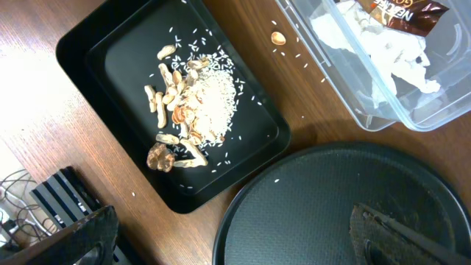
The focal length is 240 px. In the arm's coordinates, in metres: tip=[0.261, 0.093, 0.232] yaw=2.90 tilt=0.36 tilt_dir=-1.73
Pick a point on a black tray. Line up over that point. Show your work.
Black tray: at (108, 48)
Where the gripper would land: (240, 140)
Offset right in the picture ≈ -0.184 m
Offset up in the picture ≈ 0.124 m
Picture right, in the arm's axes = (cos(yaw), sin(yaw)) = (cos(2.90), sin(2.90)) = (-0.971, 0.239)
Picture up, in the arm's axes = (-sin(yaw), cos(yaw)) = (-0.239, -0.971)
Move = offset right × picture right + offset up × picture up = -0.184 × (-0.971, 0.239) + 0.124 × (-0.239, -0.971) = (0.149, -0.164) m
Goal = tip + move = (0.261, 0.093) + (0.149, -0.164) = (0.410, -0.071) m
Distance to move = √(0.149² + (-0.164)²) = 0.222 m
Lined up before moving (within 0.02 m)? 0.222 ≥ 0.02, so no
